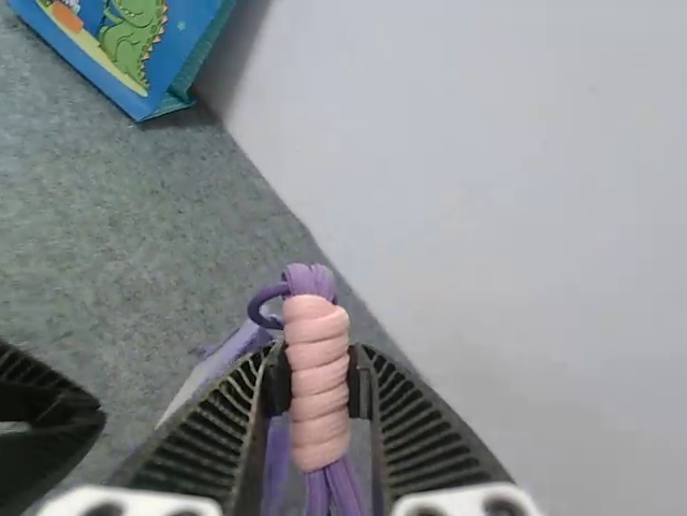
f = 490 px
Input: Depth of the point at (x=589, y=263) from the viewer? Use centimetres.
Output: Roughly 36.6 centimetres.
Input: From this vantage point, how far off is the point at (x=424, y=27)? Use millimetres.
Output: That's 362 millimetres.
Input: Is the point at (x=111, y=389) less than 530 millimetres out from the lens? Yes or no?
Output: Yes
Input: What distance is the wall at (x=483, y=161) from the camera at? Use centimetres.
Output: About 38.5 centimetres from the camera.
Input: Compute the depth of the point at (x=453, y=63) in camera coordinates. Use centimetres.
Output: Roughly 36.5 centimetres from the viewpoint.
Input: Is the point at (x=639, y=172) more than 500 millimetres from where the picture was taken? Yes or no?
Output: No
